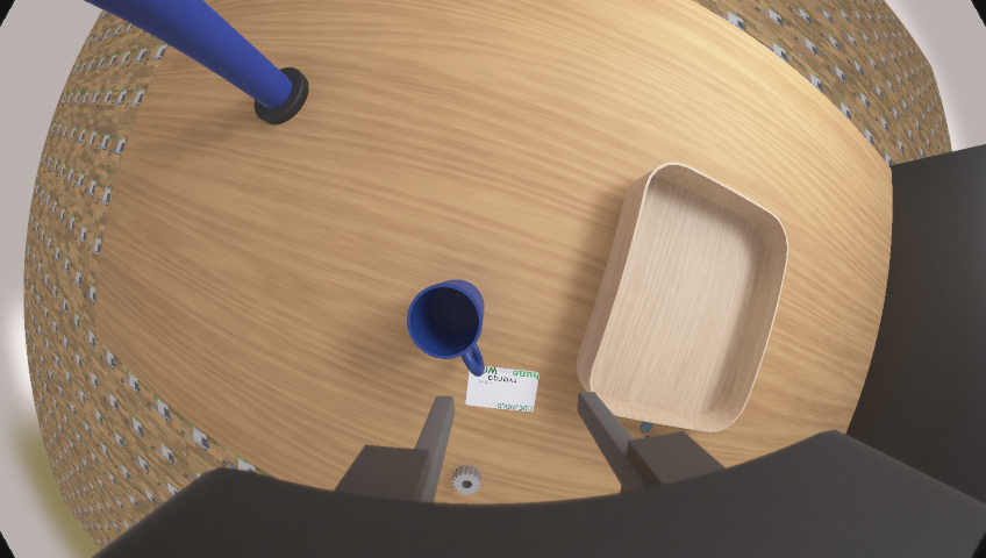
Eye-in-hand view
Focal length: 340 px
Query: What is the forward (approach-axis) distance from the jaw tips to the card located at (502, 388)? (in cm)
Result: Approx. 27.4 centimeters.
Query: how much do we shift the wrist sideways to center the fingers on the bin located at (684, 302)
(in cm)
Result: My estimate is 24.6 centimeters to the right.
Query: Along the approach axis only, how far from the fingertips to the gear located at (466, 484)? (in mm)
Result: About 263 millimeters along the axis.
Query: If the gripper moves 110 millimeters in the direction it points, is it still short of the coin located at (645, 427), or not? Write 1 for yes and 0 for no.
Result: 1
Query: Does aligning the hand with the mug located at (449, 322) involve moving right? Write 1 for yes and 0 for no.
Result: 0
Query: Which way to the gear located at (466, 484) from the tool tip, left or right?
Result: Easy: left.
